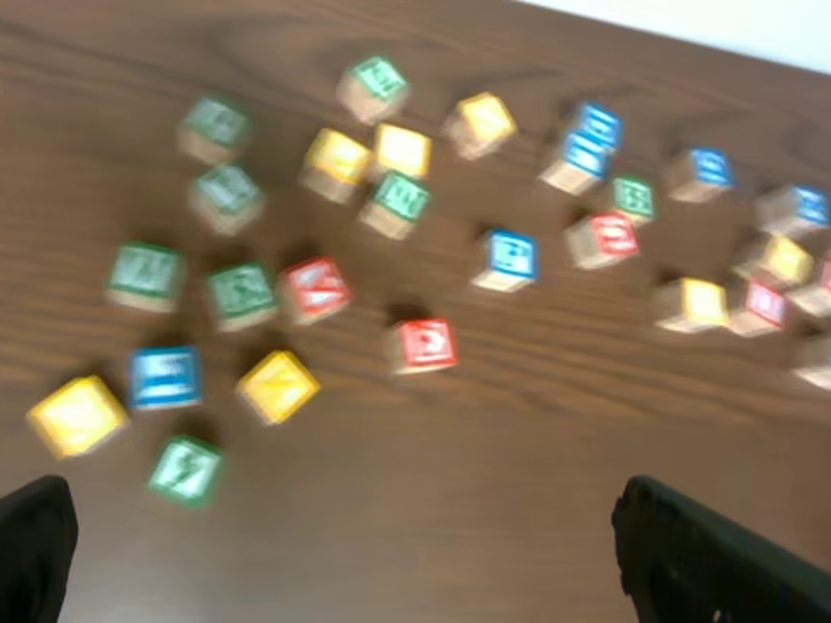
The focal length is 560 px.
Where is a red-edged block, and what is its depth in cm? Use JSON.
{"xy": [314, 284], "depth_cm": 33.9}
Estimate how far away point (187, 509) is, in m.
0.318
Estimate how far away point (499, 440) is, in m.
0.374
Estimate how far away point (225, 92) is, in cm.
39.3
